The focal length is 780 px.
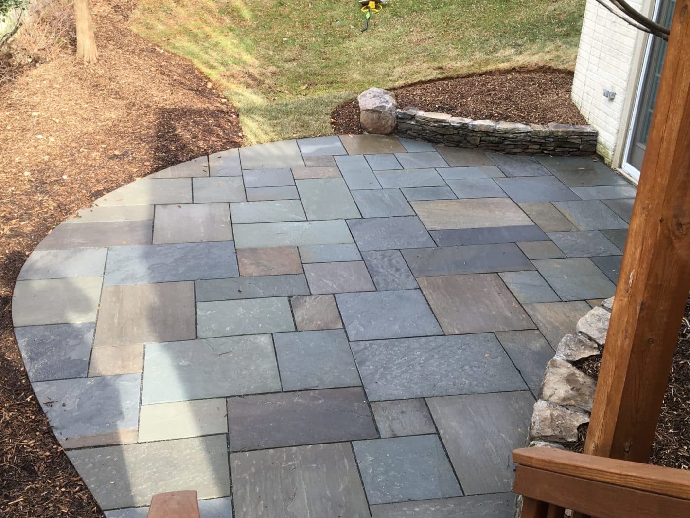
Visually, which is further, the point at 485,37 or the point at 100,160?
the point at 485,37

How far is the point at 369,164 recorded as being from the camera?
7282mm

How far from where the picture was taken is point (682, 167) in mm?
1860

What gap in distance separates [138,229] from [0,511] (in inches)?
113

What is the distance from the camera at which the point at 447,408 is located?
161 inches

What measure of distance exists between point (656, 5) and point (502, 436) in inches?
175

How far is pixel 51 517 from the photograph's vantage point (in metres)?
3.31

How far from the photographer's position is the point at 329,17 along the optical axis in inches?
485

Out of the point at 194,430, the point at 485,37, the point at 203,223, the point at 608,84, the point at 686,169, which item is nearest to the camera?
the point at 686,169

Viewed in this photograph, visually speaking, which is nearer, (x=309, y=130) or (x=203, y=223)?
(x=203, y=223)

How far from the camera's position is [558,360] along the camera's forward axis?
155 inches

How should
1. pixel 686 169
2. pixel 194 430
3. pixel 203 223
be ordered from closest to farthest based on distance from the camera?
pixel 686 169, pixel 194 430, pixel 203 223

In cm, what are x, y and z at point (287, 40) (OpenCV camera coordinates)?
(-86, -326, 1147)

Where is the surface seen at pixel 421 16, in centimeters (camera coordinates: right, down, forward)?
(121, -385, 1223)

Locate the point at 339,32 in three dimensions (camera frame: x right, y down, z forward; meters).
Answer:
(-0.08, -3.46, 11.76)

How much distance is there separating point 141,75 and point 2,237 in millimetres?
3839

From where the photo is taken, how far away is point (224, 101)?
8.85 m

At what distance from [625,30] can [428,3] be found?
616cm

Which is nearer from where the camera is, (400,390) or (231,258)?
(400,390)

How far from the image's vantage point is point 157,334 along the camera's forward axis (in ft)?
15.2

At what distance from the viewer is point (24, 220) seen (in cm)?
579

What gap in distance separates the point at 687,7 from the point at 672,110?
0.77 ft

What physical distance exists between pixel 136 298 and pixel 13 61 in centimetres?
452
